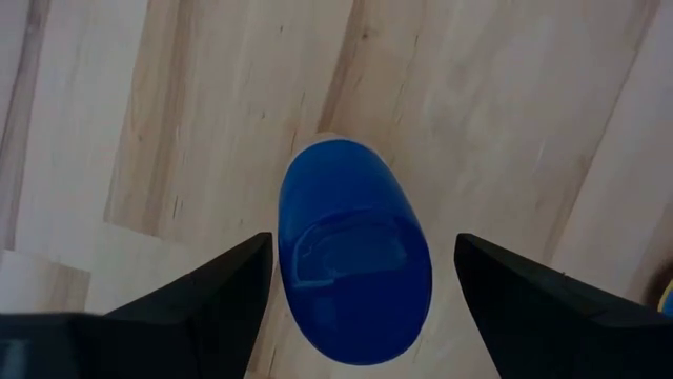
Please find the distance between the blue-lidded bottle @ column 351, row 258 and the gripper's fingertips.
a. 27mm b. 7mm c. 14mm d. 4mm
a

